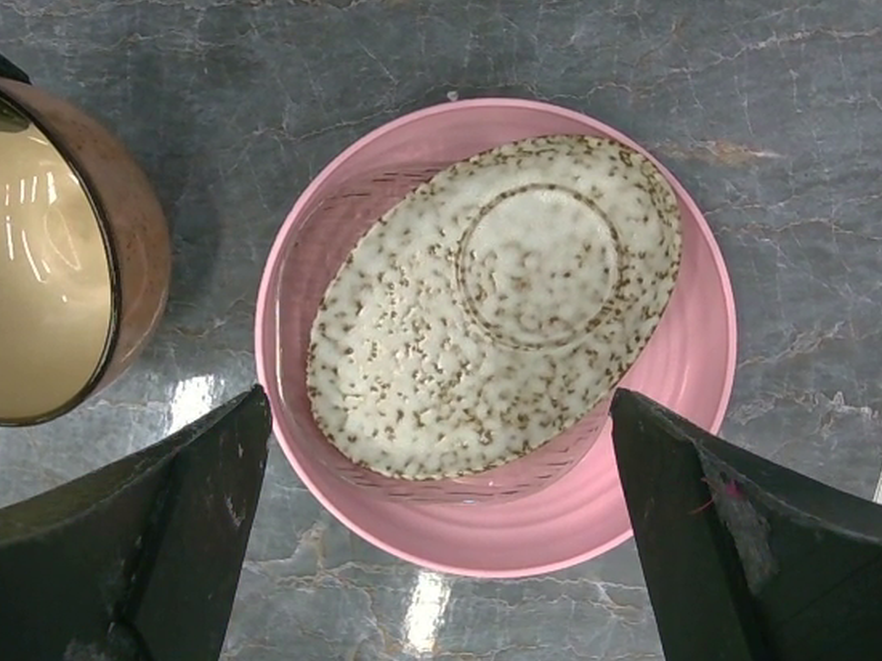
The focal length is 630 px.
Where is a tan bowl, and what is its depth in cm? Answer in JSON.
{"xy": [53, 233], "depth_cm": 28.0}
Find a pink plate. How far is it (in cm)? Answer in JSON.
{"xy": [552, 530], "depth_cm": 27.6}
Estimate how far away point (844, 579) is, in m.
0.063
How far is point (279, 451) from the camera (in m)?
0.295
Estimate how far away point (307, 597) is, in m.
0.297
